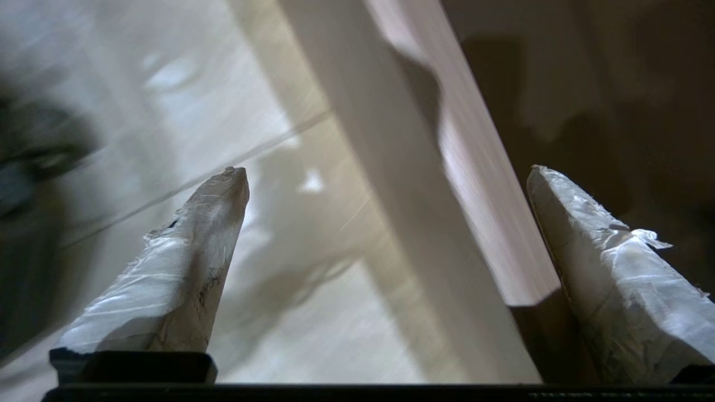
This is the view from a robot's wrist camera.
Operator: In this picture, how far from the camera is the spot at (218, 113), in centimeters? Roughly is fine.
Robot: roughly 50 centimeters
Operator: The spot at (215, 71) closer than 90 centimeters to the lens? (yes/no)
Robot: yes
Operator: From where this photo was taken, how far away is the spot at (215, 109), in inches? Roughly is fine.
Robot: roughly 20 inches
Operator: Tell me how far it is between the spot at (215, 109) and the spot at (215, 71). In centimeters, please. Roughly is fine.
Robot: roughly 5 centimeters
